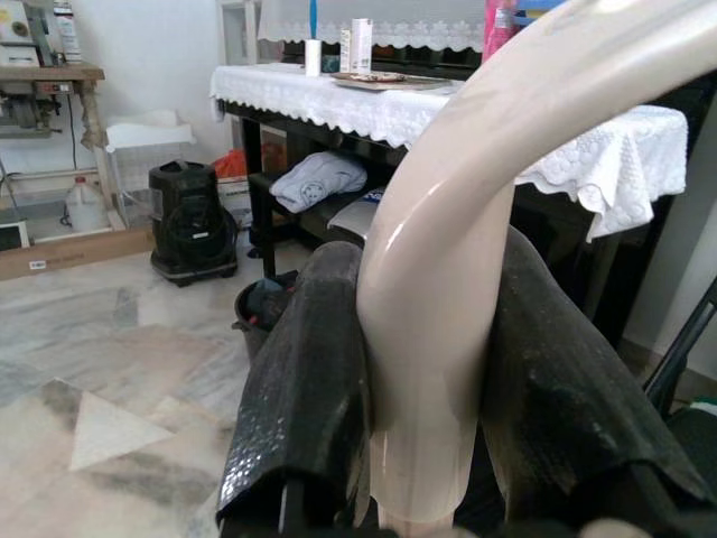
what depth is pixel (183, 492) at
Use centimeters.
92 cm
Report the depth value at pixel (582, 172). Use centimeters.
66 cm
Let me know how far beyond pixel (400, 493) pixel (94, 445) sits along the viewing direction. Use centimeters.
93 cm
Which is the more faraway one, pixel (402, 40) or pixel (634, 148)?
Pixel (402, 40)
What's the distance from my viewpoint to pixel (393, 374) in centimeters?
7 cm
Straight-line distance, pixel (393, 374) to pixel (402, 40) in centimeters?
128 cm
